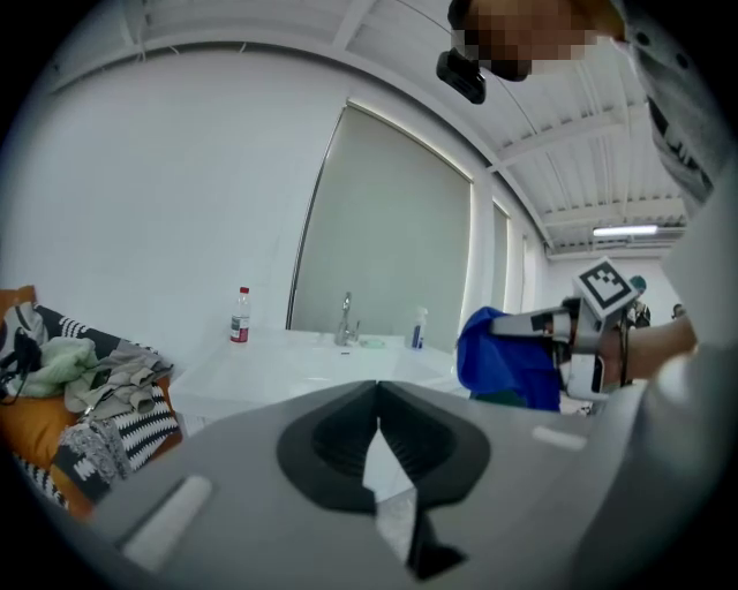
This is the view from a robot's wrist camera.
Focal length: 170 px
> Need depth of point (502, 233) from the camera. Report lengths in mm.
2028
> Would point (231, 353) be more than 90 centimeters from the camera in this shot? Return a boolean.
false
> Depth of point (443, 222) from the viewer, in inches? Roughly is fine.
56
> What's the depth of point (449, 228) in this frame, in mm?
1469
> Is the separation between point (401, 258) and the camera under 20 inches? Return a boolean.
false
